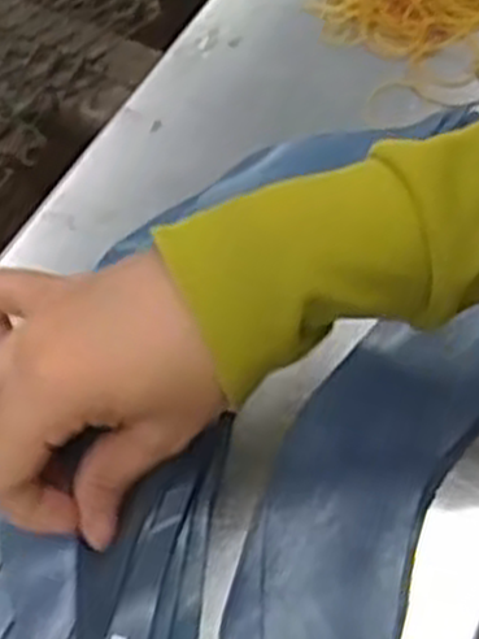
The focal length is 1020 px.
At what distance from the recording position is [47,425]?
326mm

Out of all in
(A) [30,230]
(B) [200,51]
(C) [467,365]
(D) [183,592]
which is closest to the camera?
(D) [183,592]

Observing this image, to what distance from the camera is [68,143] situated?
57.7 centimetres

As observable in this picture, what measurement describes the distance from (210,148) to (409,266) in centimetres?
21.4

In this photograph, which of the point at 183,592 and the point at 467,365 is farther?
the point at 467,365

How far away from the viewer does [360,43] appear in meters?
0.566

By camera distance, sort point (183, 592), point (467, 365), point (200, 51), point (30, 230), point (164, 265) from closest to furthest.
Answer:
point (164, 265), point (183, 592), point (467, 365), point (30, 230), point (200, 51)

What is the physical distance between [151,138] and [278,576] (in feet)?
0.780

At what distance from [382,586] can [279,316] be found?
0.129 metres

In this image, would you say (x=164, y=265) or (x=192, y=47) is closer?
(x=164, y=265)

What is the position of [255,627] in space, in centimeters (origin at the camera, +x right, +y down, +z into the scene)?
(0.6, 11.4, 39.2)

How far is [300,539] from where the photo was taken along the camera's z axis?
16.05 inches

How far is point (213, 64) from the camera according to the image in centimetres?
55.5

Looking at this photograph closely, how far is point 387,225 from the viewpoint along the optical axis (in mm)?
336

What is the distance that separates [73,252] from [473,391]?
198 mm

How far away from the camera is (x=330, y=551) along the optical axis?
405 millimetres

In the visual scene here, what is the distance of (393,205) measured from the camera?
33.8cm

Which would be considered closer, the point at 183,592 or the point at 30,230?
the point at 183,592

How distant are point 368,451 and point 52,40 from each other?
1.068 ft

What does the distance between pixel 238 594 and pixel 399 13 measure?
1.096 ft

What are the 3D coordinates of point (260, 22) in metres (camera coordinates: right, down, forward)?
(0.012, -0.169, 0.572)

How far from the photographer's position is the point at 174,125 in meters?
0.531

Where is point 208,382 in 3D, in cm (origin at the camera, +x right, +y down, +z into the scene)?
(-1.0, 2.0, 33.4)
